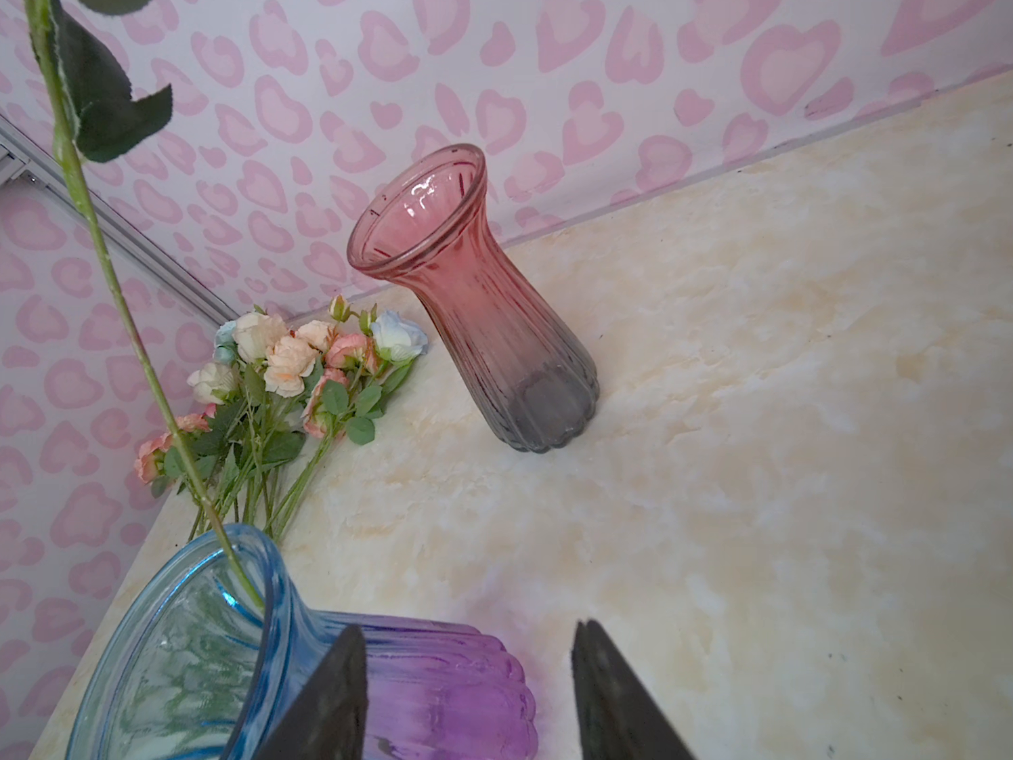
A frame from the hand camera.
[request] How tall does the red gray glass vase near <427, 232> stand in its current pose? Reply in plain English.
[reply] It stands 21.5cm high.
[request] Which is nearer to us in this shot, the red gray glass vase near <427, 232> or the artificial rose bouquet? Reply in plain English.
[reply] The closer one is the red gray glass vase.
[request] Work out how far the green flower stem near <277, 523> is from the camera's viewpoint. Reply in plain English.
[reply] Approximately 51.9cm.
